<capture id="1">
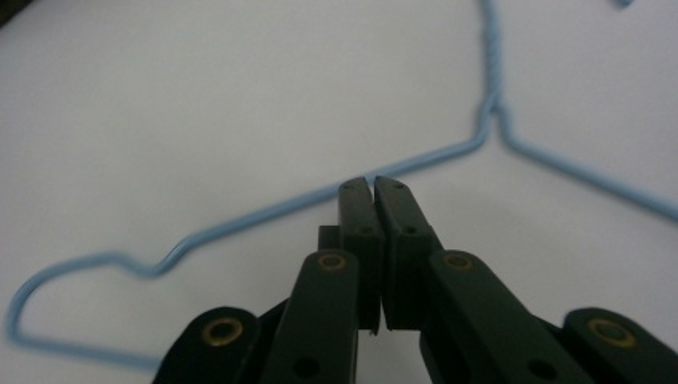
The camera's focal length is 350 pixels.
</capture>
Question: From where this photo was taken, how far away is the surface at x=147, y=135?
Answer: approx. 0.164 m

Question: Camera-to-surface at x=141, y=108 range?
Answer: approx. 0.168 m

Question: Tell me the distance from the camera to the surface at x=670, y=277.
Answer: approx. 0.119 m

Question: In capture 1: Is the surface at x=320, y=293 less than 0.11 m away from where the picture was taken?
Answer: yes

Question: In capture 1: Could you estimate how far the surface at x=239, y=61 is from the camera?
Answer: approx. 0.165 m

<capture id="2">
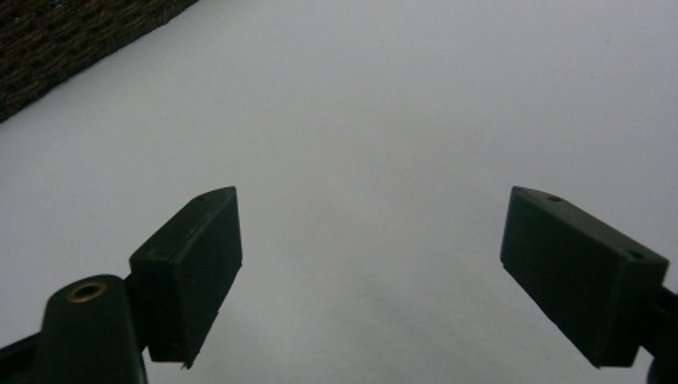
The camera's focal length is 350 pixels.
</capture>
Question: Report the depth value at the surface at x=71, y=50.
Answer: approx. 0.285 m

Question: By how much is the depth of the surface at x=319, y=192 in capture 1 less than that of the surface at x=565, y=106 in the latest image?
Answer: 0.064 m

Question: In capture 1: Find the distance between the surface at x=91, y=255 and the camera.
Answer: approx. 0.155 m

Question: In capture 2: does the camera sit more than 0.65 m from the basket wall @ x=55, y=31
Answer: no

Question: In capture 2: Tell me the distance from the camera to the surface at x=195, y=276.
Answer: approx. 0.072 m

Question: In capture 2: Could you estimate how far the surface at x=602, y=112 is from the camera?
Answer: approx. 0.203 m

